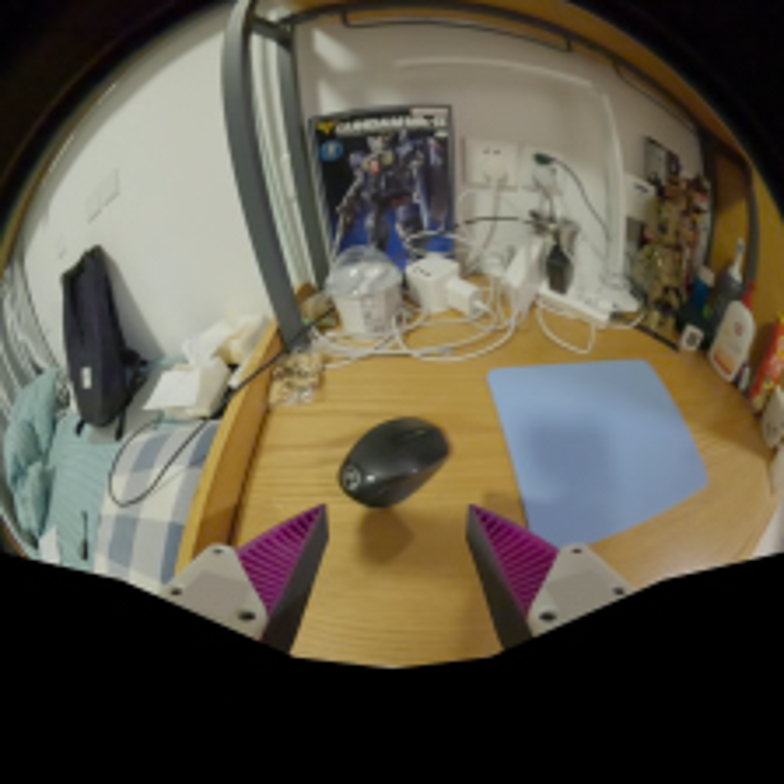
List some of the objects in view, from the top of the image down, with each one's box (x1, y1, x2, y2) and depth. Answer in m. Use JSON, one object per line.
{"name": "Gundam model box", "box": [308, 105, 455, 270], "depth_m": 0.346}
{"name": "white power adapter", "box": [480, 154, 508, 186], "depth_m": 0.374}
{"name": "white power adapter", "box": [504, 234, 550, 315], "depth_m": 0.358}
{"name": "white power adapter", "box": [406, 252, 458, 315], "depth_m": 0.394}
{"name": "white power adapter", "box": [448, 276, 486, 318], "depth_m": 0.387}
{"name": "white power strip", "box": [536, 284, 612, 329], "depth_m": 0.394}
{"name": "white cable", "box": [312, 284, 518, 368], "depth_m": 0.382}
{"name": "white tissue pack", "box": [144, 315, 266, 420], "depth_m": 0.432}
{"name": "blue mouse pad", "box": [486, 360, 707, 546], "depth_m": 0.253}
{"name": "black computer mouse", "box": [340, 416, 448, 508], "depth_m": 0.241}

